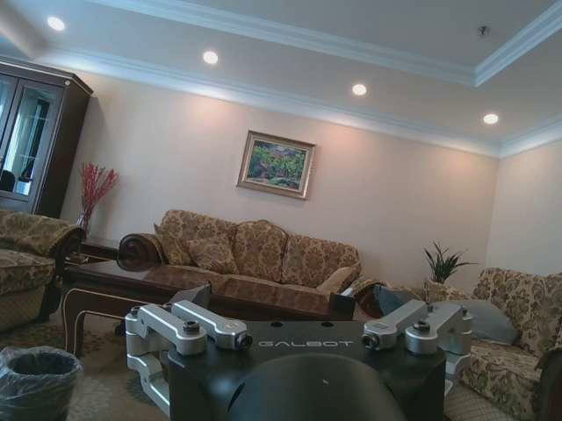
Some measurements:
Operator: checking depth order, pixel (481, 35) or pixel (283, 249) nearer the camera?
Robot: Pixel (481, 35), it seems.
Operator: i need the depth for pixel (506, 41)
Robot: It's roughly 2.49 meters from the lens.
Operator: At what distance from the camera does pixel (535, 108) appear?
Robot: Looks like 3.09 meters.
